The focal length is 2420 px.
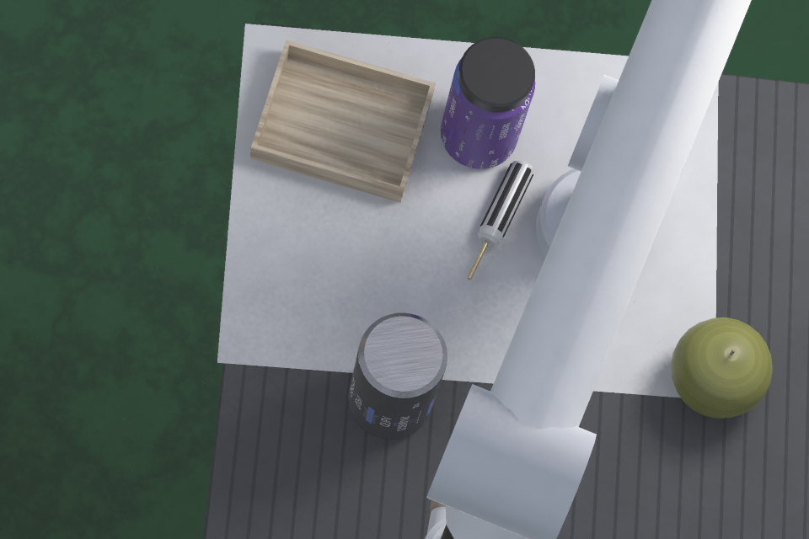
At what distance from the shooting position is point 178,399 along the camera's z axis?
2.78 meters

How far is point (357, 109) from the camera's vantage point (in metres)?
1.97

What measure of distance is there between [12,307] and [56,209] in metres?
0.13

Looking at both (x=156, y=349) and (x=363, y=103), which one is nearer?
(x=363, y=103)

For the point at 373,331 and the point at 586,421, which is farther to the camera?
the point at 586,421

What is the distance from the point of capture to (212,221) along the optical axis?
2859 millimetres

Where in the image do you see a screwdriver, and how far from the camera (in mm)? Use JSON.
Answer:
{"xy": [503, 207], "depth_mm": 1932}

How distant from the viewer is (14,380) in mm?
2774

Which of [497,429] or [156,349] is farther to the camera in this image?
[156,349]

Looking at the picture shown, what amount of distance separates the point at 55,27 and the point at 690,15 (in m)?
1.61

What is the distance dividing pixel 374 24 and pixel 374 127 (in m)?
1.02

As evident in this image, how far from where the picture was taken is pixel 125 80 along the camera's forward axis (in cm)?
290.9

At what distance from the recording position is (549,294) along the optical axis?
1401 millimetres

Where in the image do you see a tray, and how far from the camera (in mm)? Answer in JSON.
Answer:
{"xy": [342, 120], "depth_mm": 1963}

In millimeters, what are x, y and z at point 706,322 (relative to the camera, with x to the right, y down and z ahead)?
(234, 41, 1876)

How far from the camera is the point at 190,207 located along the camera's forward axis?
2862 mm

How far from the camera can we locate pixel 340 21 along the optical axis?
9.710ft

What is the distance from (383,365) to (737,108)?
1.387 feet

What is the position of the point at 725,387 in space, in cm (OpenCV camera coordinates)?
(24.6, 9.1, 184.9)
